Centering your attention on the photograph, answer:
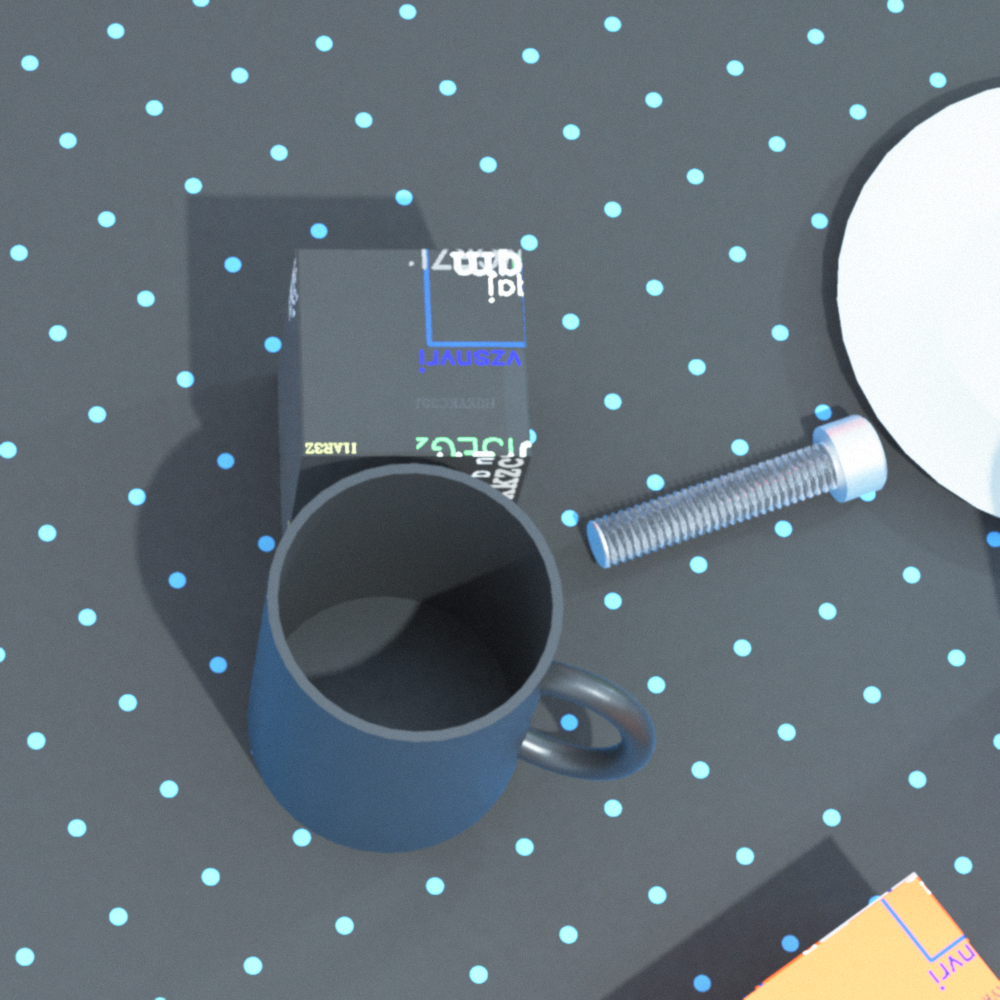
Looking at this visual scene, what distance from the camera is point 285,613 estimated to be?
1.291 meters

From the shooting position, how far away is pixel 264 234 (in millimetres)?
1376

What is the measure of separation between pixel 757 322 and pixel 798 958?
9.59 inches

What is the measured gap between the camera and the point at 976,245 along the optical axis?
4.584ft

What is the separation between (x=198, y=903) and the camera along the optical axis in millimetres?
1290

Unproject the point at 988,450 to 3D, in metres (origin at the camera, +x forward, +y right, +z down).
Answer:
(1.363, 0.154, -0.016)

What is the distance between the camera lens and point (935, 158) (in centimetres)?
139.7

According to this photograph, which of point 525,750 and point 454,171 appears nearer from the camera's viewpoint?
point 525,750

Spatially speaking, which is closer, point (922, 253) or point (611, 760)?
point (611, 760)

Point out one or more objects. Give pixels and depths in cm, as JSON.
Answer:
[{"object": "box", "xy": [402, 367], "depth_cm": 126.3}]

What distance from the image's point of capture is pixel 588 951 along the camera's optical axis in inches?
51.10

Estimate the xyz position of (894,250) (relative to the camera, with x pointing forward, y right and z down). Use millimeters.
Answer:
(1385, 126, -80)

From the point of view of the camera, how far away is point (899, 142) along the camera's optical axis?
141.3 centimetres

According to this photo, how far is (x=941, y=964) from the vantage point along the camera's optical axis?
1230mm

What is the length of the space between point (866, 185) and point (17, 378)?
279 millimetres

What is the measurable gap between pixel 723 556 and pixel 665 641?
35mm

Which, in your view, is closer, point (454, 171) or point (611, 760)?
point (611, 760)

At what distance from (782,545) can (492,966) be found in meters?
0.167
